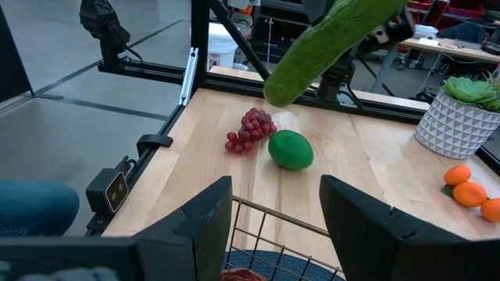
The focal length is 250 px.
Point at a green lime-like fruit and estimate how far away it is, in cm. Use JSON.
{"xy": [291, 149], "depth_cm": 43.9}
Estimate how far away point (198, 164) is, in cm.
44.9
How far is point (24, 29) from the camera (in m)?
3.177
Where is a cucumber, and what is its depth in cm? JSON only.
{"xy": [355, 16], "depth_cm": 16.5}
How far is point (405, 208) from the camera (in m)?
0.433
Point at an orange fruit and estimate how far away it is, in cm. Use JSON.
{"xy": [469, 192], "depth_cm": 44.4}
